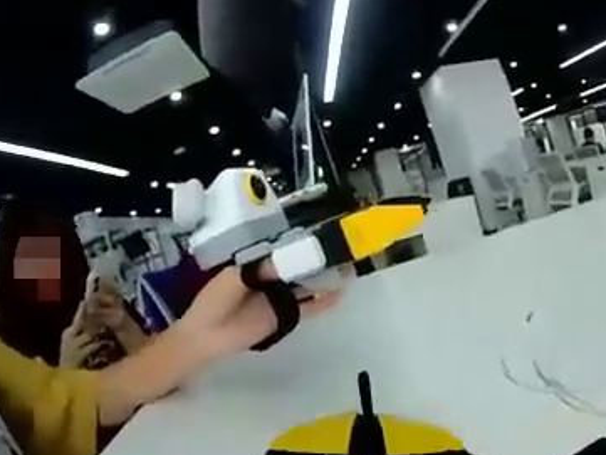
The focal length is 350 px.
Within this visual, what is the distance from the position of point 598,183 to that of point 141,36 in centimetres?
373.9

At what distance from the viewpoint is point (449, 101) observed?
4339 millimetres

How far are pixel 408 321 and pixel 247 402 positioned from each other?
0.561ft

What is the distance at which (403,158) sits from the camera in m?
5.438

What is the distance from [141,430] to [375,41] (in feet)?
14.288

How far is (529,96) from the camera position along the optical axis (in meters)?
4.254

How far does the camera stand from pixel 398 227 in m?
0.205

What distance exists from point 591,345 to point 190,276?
197.3cm

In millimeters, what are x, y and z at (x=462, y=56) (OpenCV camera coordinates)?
(2140, -2523, 4292)

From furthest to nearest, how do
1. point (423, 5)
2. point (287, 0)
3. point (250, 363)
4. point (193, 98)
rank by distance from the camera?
point (193, 98) > point (423, 5) > point (287, 0) > point (250, 363)

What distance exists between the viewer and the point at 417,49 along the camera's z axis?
408.6cm

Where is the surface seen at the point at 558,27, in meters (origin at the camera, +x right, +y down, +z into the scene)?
(3.196, -2.844, 3.287)

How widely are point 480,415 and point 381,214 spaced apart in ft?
0.420

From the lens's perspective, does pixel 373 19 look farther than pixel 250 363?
Yes

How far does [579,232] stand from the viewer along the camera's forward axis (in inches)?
16.22

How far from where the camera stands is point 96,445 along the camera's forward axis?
318 millimetres

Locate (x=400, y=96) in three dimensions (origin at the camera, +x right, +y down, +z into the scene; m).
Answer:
(1.511, -2.179, 5.398)

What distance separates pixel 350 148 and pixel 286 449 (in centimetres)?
571.5

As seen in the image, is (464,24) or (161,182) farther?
(161,182)

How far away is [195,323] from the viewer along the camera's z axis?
275mm

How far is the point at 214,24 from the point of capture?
874 mm

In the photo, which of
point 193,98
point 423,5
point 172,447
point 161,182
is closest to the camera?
point 172,447
